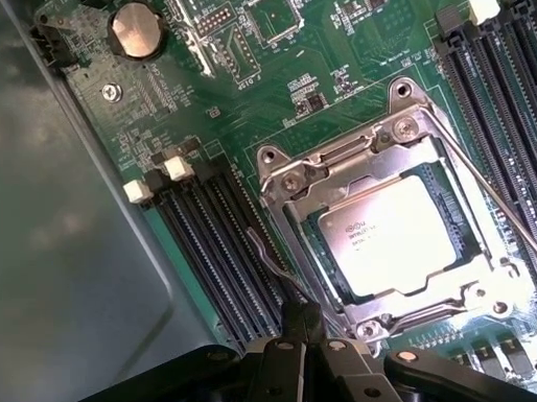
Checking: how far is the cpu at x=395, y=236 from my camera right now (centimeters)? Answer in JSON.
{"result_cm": 15.6}
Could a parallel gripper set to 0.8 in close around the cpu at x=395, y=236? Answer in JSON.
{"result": false}
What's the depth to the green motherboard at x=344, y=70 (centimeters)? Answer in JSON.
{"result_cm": 15.2}
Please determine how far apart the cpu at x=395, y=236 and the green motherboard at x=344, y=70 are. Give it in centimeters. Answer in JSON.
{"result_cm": 6.5}
